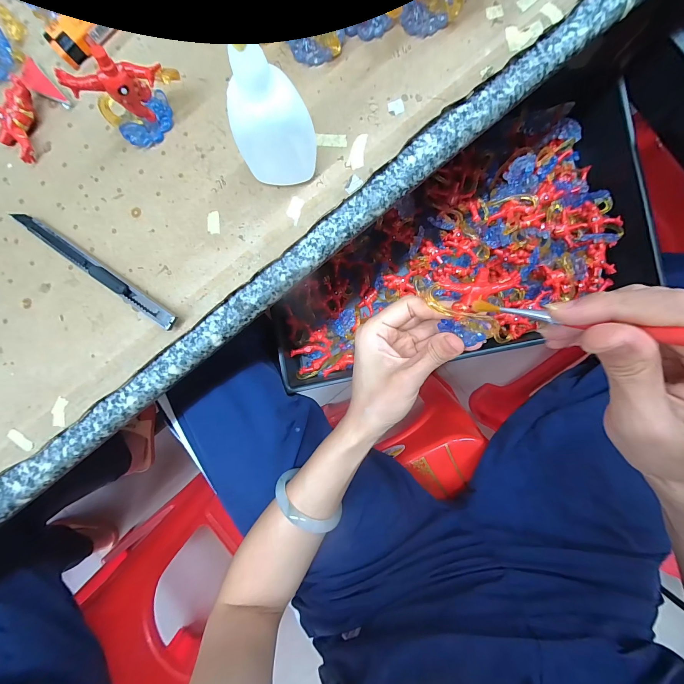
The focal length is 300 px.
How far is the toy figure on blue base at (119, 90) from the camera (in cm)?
18.4
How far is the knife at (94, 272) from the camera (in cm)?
20.5
